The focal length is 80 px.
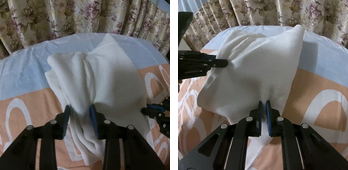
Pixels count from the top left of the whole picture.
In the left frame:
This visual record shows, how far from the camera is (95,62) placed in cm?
16.2

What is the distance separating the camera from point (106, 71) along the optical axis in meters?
0.15

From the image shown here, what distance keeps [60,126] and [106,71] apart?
0.412 ft

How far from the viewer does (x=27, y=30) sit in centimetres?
28.7

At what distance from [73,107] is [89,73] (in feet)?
0.21

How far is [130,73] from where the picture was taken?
16.5 cm

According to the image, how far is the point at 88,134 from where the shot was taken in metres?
0.11

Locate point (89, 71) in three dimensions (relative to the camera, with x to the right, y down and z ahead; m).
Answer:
(0.007, -0.023, 0.141)

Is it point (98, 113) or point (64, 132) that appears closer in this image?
point (64, 132)

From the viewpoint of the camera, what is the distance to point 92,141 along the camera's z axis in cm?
10.6

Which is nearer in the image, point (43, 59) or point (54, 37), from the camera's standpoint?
point (43, 59)

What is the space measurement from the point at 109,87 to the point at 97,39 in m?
0.25

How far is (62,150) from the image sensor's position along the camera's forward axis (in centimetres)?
11.3

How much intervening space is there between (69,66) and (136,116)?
173 mm

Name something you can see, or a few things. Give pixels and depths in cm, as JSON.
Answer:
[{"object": "white garment", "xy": [105, 81], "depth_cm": 14.4}, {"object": "floral curtain", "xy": [66, 17], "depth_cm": 36.9}]

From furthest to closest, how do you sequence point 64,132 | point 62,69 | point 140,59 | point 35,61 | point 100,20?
point 100,20 > point 140,59 > point 35,61 > point 62,69 > point 64,132

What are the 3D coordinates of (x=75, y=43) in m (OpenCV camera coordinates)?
(-0.033, -0.157, 0.271)

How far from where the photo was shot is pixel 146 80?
210 mm
